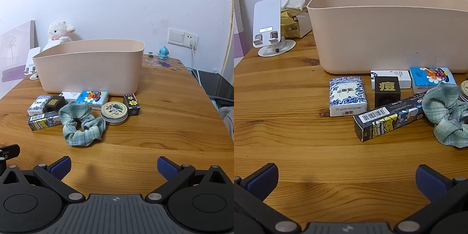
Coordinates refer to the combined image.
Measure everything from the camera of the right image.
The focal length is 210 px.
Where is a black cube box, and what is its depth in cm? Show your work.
Location: (387, 91)
Opposite edges: (374, 91), (400, 91)
Apparent size = 400 - 374 = 26 px
Real size ≈ 3.2 cm
Distance from the camera = focal length · real size / apparent size = 210 · 3.2 / 26 = 25.8 cm
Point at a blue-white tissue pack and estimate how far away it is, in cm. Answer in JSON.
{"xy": [347, 96], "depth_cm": 26.6}
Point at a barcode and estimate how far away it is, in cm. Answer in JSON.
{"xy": [374, 115], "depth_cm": 23.4}
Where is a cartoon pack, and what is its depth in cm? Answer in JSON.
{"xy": [431, 77], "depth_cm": 28.7}
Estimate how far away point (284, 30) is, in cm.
49.7
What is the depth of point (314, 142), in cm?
24.1
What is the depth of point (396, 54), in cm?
29.8
